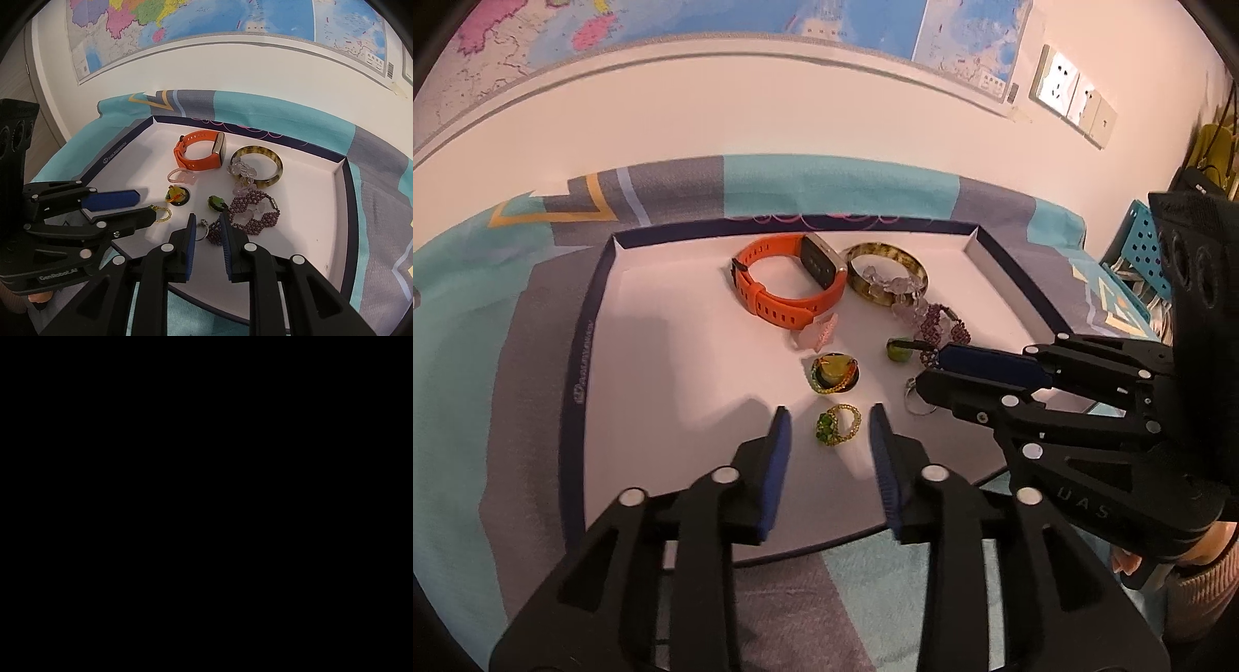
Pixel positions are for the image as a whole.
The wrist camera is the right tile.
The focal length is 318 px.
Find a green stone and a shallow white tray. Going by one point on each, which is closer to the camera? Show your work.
Green stone: at (838, 425), depth: about 14.3 cm
Shallow white tray: at (589, 362), depth: about 11.6 cm
Comparison: 11.6 < 14.3
Answer: shallow white tray
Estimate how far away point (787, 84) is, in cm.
20.3
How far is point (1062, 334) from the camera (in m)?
0.136
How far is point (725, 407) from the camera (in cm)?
13.8
